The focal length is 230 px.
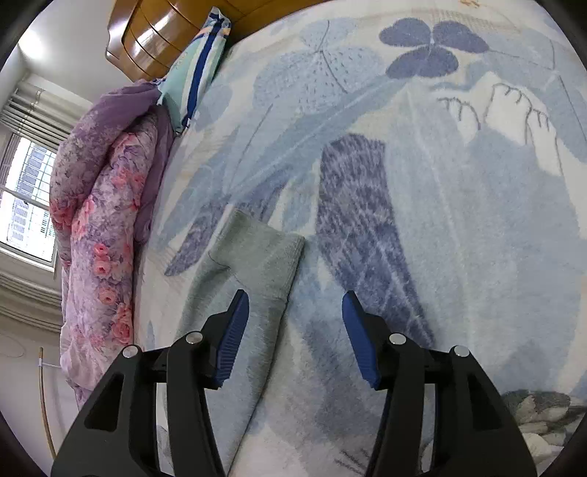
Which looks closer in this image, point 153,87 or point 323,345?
point 323,345

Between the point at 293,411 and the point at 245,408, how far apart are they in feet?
0.17

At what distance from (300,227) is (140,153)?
49.6 centimetres

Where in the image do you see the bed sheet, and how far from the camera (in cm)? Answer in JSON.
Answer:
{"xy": [422, 184], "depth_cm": 14.3}

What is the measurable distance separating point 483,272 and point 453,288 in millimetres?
24

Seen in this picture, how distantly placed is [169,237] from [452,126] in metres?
0.42

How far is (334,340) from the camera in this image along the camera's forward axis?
0.505ft

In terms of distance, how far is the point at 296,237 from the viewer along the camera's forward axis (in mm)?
191

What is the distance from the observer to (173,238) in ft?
1.12

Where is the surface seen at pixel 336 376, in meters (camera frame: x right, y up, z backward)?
(0.032, -0.102, -0.144)

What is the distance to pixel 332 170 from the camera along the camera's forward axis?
19.6 centimetres

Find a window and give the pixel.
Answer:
[26, 198]

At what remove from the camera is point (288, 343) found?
17.5 centimetres

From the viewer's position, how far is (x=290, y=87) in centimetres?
27.2

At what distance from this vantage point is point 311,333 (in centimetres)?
16.7

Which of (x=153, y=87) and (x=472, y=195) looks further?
(x=153, y=87)

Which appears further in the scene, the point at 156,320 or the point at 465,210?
the point at 156,320

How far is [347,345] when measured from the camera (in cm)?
14.8

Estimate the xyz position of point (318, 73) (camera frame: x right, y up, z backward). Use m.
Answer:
(0.034, 0.225, -0.245)
